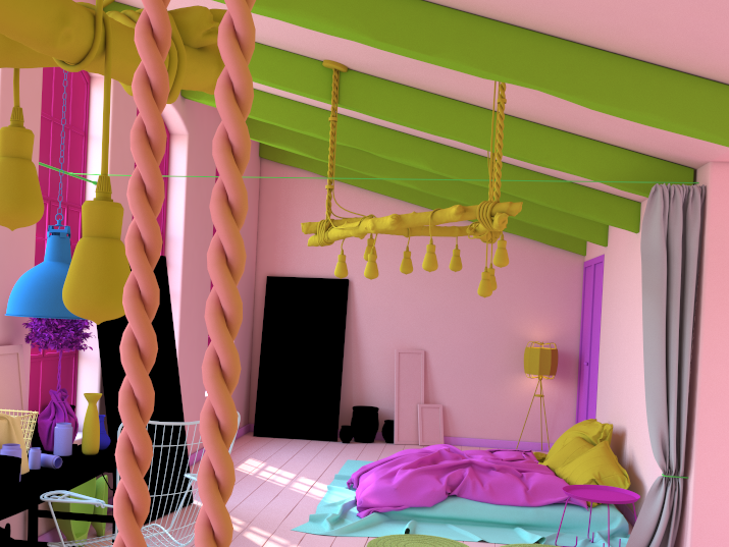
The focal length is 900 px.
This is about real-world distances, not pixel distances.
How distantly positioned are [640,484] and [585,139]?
10.3ft

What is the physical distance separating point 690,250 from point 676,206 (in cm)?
32

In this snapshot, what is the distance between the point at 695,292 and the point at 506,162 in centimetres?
279

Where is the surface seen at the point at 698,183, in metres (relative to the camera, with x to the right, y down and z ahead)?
(2.36, -0.63, 6.50)

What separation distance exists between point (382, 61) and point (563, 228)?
15.5 feet

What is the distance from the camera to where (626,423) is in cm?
862

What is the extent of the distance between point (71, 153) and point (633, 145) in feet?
13.9

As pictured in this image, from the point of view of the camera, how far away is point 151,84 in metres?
0.35

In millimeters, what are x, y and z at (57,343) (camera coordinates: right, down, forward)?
(-1933, 443, 5638)

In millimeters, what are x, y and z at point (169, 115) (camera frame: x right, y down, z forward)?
(-1945, -1575, 9075)

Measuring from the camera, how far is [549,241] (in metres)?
12.1

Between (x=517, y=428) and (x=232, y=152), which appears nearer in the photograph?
(x=232, y=152)

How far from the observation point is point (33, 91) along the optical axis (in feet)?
19.6

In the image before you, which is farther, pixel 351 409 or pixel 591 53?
pixel 351 409

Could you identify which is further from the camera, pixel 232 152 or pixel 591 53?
pixel 591 53

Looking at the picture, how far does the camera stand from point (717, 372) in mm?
6169

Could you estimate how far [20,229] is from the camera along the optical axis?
230 inches

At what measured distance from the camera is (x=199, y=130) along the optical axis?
31.9 ft

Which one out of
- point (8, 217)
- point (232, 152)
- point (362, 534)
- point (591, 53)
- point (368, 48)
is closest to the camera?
point (232, 152)

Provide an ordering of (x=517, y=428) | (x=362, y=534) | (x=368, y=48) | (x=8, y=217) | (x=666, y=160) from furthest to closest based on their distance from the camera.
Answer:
(x=517, y=428) → (x=362, y=534) → (x=666, y=160) → (x=368, y=48) → (x=8, y=217)

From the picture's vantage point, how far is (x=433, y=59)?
15.7 feet

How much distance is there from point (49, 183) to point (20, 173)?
18.0ft

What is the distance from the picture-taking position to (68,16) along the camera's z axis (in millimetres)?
1207
